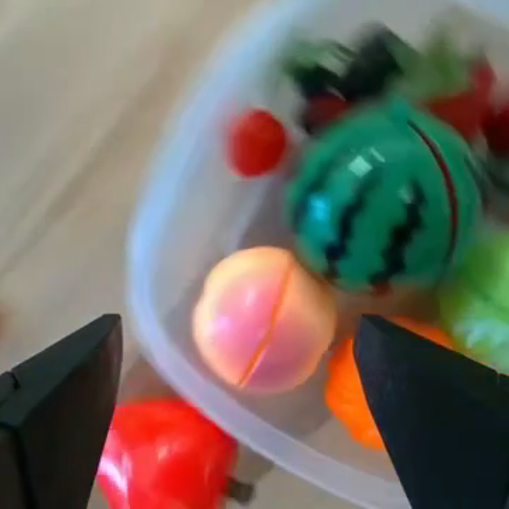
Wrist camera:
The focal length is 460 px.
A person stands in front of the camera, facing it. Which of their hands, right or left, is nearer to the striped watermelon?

left

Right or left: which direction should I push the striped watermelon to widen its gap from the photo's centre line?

right

